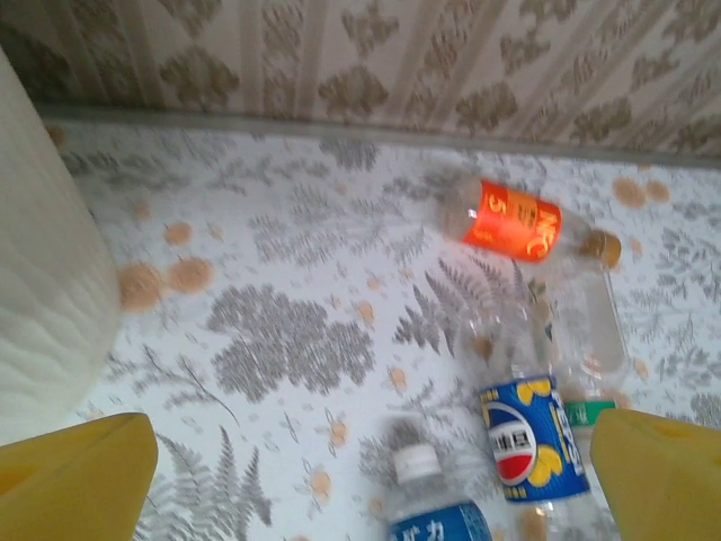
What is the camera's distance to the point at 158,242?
1.146ft

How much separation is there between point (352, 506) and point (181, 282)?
207 mm

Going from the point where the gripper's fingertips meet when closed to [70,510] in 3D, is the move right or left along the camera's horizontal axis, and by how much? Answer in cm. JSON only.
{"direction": "left", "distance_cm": 4.9}

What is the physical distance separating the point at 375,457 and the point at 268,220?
20.9 cm

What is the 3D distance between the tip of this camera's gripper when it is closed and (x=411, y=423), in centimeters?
25.5

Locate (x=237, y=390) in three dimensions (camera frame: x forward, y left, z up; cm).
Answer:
(31.7, 9.2, -8.6)

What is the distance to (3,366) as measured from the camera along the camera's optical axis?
0.639 ft

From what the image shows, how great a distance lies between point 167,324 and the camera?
0.326 meters

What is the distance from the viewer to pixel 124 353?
31.2 centimetres

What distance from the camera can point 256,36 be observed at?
361mm

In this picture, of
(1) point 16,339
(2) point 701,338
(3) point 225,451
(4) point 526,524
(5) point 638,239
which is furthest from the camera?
(5) point 638,239

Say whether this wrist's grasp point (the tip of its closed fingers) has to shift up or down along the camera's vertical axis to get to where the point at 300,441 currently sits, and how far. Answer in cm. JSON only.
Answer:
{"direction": "down", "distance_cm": 8.7}

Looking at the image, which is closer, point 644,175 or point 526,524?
point 526,524

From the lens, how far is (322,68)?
394mm

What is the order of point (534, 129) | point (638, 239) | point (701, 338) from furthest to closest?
point (534, 129) → point (638, 239) → point (701, 338)

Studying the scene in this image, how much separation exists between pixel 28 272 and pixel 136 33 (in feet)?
0.843

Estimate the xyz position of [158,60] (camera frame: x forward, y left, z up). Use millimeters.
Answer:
(373, 177, 181)

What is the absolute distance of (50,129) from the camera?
0.371m

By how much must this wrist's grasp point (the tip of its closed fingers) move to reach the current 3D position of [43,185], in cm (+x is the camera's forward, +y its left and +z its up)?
(9.5, 14.1, 7.2)

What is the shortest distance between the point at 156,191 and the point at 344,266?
0.170 metres

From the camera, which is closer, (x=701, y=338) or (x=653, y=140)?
(x=701, y=338)

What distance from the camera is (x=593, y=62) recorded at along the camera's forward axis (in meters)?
0.410

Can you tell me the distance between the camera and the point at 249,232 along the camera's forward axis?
0.369 meters

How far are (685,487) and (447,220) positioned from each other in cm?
35.0

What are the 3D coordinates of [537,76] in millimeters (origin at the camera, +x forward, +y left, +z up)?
(421, -168, 188)

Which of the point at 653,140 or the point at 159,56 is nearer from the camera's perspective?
the point at 159,56

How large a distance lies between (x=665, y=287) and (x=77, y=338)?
0.505 meters
